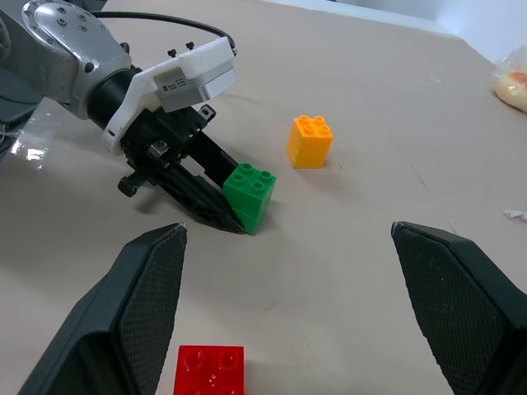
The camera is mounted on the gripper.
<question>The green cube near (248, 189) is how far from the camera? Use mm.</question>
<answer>233 mm</answer>
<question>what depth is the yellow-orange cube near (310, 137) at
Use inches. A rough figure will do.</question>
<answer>12 in</answer>
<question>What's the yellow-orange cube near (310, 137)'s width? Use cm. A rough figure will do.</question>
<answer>4 cm</answer>
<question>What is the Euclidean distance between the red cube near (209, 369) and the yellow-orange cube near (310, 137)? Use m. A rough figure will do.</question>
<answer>0.21 m</answer>
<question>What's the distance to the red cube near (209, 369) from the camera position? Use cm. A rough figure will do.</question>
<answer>14 cm</answer>
